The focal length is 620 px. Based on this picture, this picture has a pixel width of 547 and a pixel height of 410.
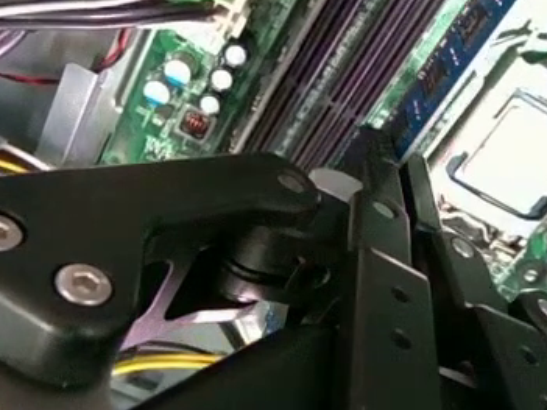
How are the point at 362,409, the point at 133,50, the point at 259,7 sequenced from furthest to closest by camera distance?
the point at 133,50
the point at 259,7
the point at 362,409

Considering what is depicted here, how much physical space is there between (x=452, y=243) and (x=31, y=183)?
0.270 ft

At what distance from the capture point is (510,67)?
0.178 metres

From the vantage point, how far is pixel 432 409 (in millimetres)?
74

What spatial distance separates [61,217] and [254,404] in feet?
0.116

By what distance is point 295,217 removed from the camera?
113 millimetres

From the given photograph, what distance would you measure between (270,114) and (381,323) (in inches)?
4.60

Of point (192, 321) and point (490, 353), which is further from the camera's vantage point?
point (192, 321)

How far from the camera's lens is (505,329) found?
0.096 meters

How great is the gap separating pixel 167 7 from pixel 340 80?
60 millimetres

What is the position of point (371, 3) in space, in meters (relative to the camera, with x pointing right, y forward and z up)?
(0.028, 0.174, 0.057)

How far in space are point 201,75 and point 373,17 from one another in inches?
2.16

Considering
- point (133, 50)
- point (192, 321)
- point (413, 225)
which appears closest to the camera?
point (192, 321)

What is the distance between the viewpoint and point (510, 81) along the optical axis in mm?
180

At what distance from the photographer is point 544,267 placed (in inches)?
8.66

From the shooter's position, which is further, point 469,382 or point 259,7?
point 259,7

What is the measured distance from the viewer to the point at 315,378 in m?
0.081

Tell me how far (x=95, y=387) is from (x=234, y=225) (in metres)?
0.039

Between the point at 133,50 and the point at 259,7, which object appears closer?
the point at 259,7

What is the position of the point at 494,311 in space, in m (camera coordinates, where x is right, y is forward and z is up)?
(0.038, 0.102, -0.018)

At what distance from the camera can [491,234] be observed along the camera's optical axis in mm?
211

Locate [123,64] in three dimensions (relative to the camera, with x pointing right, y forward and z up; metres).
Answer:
(-0.048, 0.205, 0.045)

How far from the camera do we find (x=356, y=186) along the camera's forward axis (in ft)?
0.462
